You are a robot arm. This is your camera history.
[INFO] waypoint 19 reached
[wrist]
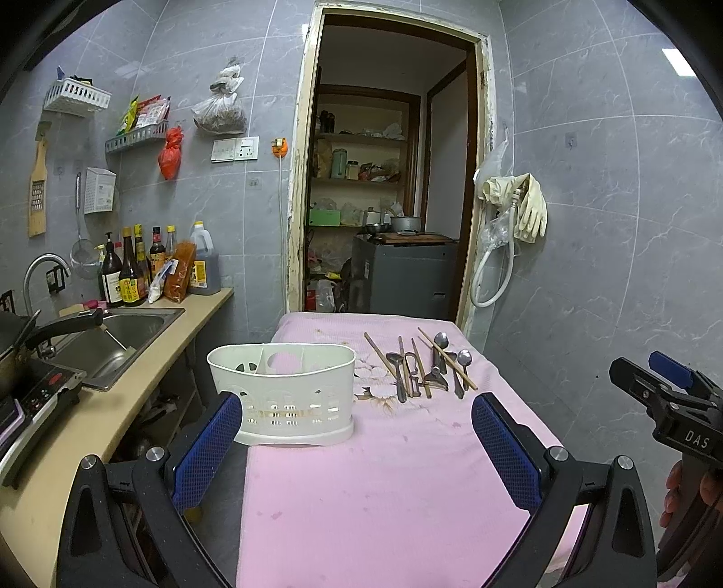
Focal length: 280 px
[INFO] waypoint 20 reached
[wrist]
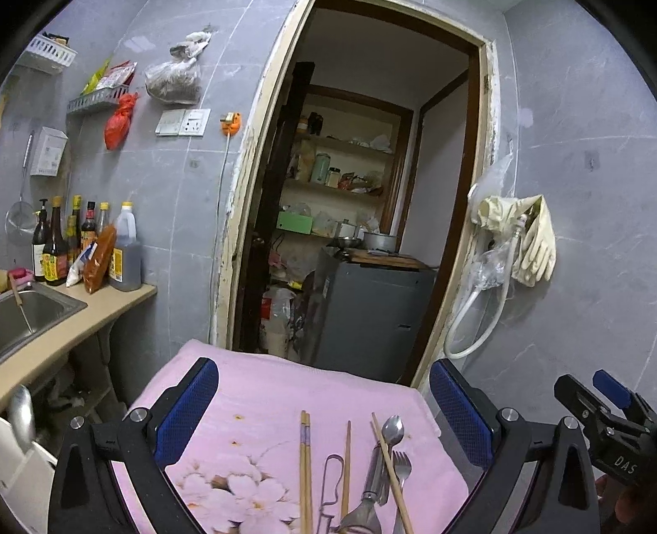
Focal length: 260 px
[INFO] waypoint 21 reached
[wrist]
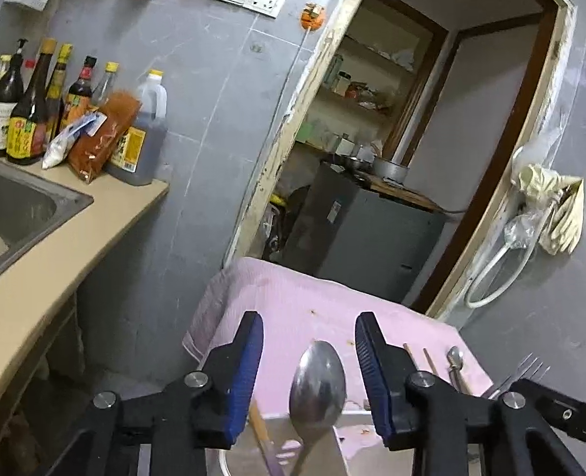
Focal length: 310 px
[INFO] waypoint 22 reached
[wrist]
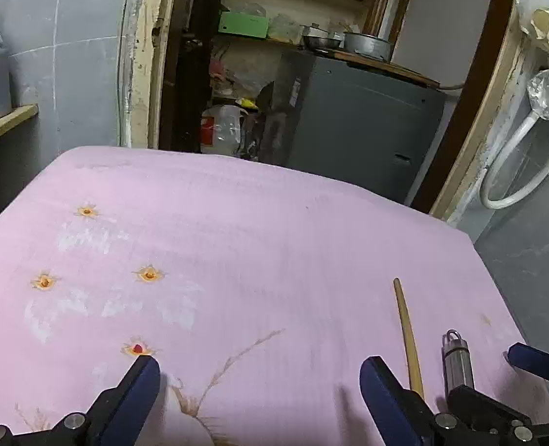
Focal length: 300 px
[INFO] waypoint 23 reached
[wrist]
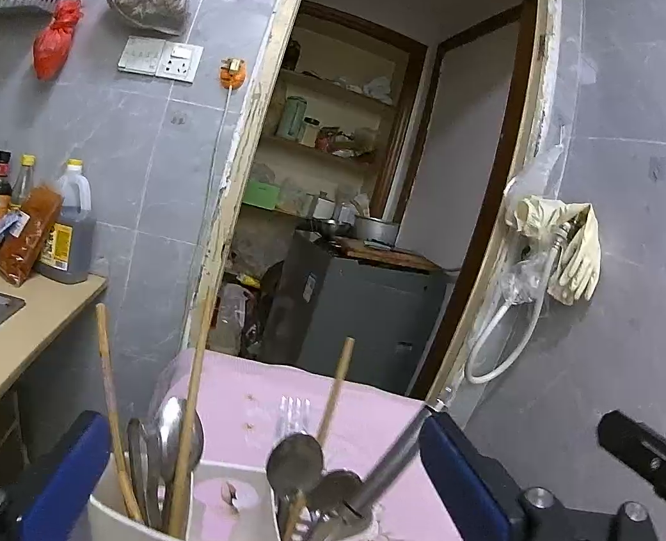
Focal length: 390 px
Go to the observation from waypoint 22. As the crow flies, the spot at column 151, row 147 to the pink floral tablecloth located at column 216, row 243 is 0.456 metres.
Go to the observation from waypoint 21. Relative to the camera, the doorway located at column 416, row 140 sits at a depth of 1.807 metres.
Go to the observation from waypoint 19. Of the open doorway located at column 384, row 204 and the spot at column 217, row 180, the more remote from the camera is the open doorway located at column 384, row 204.
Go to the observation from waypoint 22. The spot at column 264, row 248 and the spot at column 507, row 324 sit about 0.239 metres from each other.
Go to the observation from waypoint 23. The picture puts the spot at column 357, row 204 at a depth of 2.080 metres.
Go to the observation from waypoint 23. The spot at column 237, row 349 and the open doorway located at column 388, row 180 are 1.191 metres apart.
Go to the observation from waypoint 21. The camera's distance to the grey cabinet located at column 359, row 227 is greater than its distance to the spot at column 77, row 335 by 0.458 metres.
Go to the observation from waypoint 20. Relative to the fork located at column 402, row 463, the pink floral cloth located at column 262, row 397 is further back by 0.084 metres.
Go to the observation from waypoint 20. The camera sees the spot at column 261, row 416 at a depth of 0.316 metres.
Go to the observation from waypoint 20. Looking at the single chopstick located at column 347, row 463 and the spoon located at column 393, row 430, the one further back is the spoon.
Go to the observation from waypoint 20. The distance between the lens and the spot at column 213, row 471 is 0.203 metres.
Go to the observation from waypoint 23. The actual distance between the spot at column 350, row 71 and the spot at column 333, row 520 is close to 2.265 metres.
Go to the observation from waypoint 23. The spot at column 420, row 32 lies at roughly 1.935 metres from the camera.
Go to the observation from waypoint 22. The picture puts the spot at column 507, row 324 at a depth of 0.210 metres.
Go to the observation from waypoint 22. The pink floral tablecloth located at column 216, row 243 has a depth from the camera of 0.194 metres.
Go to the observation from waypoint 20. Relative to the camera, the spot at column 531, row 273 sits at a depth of 0.493 metres.
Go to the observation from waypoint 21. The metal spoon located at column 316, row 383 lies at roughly 0.148 metres from the camera.
